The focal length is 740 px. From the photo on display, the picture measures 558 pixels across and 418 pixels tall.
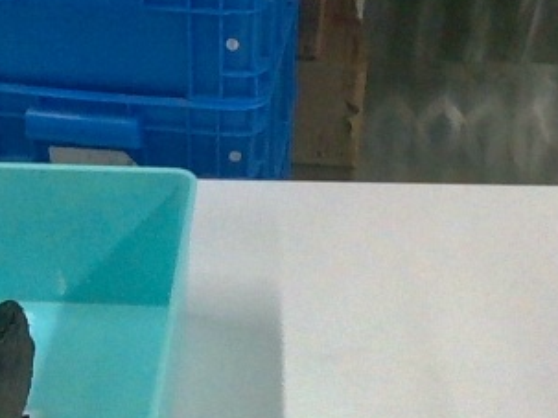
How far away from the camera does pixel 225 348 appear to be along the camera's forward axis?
454 millimetres

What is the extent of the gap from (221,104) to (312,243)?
0.16 m

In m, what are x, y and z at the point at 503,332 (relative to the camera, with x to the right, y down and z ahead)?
(0.144, 0.079, 0.484)

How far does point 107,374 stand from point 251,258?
0.14 metres

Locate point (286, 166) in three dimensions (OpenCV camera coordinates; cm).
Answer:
(0.8, -5.1, 89.4)

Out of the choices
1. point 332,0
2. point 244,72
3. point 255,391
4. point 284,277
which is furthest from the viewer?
point 332,0

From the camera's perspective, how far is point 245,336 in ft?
1.52

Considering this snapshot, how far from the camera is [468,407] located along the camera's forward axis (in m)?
0.43

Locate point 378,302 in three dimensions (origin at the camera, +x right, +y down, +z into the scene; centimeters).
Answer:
(6.6, 6.3, 49.9)

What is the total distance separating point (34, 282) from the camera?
0.46 m

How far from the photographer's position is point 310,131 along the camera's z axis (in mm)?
1109

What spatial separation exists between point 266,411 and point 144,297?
10.9 centimetres

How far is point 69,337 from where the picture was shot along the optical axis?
0.45m

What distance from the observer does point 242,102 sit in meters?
0.64

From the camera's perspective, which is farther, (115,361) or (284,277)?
(284,277)

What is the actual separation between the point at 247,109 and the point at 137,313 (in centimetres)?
23.7

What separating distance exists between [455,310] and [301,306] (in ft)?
0.34

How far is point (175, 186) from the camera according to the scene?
1.417ft

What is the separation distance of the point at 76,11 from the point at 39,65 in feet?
0.21

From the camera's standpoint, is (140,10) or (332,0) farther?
(332,0)

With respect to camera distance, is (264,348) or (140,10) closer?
(264,348)

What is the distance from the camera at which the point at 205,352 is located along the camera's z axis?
1.476 ft

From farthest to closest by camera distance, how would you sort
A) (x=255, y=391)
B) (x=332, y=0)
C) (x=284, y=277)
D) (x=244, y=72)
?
(x=332, y=0)
(x=244, y=72)
(x=284, y=277)
(x=255, y=391)
